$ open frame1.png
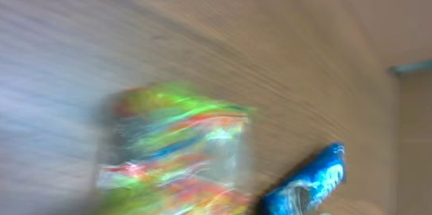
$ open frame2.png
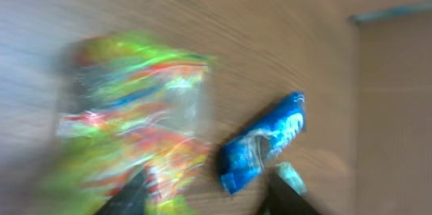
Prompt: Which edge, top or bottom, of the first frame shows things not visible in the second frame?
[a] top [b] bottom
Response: [a] top

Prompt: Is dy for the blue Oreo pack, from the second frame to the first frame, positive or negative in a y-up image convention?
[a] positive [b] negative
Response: [b] negative

